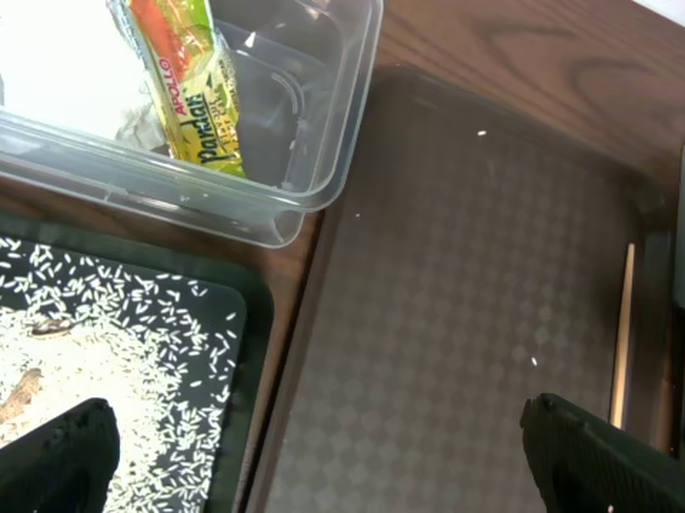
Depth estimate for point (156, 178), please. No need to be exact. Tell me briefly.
239 millimetres from the camera.
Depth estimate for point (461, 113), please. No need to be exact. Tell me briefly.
367 millimetres from the camera.
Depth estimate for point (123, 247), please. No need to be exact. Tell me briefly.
274 millimetres from the camera.
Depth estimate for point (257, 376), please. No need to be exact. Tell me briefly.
289 millimetres from the camera.
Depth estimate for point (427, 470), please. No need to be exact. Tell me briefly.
321 millimetres from the camera.
